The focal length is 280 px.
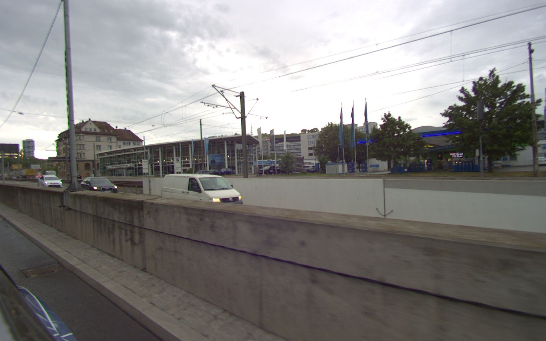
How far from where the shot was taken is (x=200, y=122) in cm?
5693

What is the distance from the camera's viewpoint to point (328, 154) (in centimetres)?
6451

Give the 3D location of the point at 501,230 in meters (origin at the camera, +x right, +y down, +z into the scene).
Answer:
(7.08, 1.82, 8.65)

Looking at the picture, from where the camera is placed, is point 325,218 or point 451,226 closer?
point 451,226

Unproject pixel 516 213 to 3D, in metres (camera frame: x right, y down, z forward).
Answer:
(7.33, 1.27, 8.39)

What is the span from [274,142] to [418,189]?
41.0m

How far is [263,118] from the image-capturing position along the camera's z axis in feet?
79.5

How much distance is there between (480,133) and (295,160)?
28.5m

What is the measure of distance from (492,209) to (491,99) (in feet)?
82.6

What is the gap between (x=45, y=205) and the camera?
753cm

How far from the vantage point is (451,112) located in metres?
30.3

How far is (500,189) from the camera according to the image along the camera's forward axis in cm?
862

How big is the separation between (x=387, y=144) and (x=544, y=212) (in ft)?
87.5

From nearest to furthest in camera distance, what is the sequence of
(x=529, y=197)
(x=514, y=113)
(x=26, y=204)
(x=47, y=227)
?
(x=47, y=227)
(x=529, y=197)
(x=26, y=204)
(x=514, y=113)

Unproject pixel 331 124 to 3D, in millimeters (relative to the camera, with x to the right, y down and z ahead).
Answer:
(14483, -10097, 65936)

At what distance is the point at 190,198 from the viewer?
1289cm

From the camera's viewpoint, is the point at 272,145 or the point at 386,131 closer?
the point at 386,131

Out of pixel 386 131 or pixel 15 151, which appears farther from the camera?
pixel 15 151

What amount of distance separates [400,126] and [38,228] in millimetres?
36117

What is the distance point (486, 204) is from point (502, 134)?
77.5 feet

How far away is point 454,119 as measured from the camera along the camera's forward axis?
29903 millimetres

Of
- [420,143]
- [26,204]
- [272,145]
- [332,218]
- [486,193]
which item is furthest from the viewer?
[272,145]

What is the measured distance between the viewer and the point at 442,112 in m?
30.8
